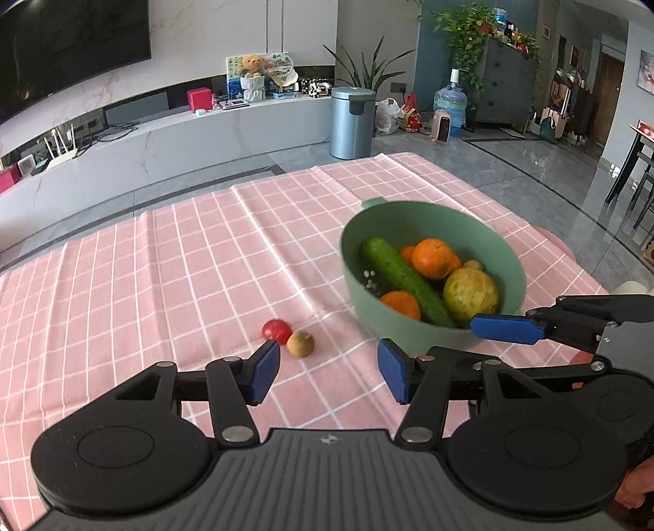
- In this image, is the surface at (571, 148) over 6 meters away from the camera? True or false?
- false
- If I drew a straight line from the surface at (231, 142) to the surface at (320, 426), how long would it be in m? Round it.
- approx. 1.6 meters
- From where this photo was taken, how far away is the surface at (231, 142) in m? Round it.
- approx. 1.5 meters
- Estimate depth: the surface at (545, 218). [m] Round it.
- approx. 1.3 meters
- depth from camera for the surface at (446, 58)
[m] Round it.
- approx. 2.0 meters
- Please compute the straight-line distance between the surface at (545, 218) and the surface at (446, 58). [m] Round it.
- approx. 1.7 meters
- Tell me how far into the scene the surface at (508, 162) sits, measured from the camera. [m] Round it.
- approx. 1.9 meters
